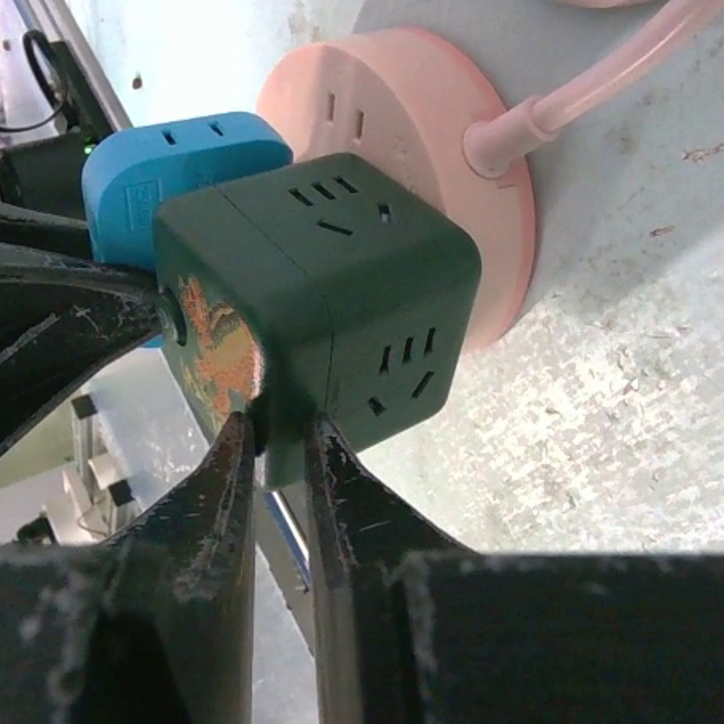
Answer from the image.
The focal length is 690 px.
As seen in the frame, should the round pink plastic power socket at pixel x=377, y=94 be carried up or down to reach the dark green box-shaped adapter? down
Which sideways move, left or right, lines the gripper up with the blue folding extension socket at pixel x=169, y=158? left
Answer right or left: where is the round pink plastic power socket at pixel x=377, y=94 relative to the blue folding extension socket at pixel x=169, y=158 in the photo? right
